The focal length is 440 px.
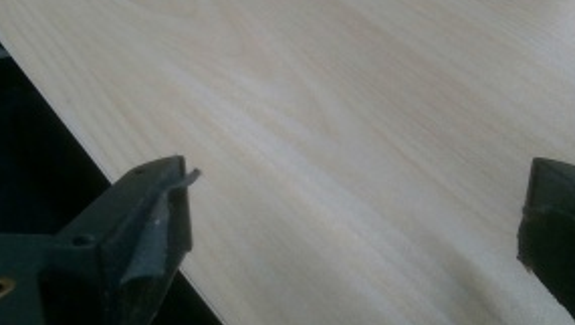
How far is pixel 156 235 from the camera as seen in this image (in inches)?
3.19

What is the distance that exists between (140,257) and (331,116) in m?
0.088

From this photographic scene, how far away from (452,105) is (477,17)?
46 mm

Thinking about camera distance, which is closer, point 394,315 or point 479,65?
point 394,315

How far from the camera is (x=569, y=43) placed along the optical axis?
155 millimetres

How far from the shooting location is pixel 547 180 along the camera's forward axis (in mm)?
85

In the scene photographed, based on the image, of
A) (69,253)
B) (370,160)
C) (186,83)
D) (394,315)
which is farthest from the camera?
(186,83)

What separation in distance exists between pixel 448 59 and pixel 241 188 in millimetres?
88

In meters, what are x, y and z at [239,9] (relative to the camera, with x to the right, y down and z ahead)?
(-0.019, -0.062, 0.176)

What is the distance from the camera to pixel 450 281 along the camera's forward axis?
0.118 meters

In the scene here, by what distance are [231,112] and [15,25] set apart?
0.103 m

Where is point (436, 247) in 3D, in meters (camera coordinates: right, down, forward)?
(0.043, 0.024, 0.123)

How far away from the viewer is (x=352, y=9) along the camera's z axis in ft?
0.563

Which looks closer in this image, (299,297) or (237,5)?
(299,297)

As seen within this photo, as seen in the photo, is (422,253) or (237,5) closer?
(422,253)

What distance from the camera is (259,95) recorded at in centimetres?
15.4

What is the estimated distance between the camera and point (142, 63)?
0.544ft

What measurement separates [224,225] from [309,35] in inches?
3.15

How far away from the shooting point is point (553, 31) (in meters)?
0.158

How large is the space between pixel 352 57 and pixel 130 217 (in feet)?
0.361

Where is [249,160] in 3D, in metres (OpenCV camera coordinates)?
(-0.012, -0.001, 0.142)

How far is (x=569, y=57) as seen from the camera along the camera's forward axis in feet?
0.497

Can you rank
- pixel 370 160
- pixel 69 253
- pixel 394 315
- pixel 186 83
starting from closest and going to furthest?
pixel 69 253, pixel 394 315, pixel 370 160, pixel 186 83
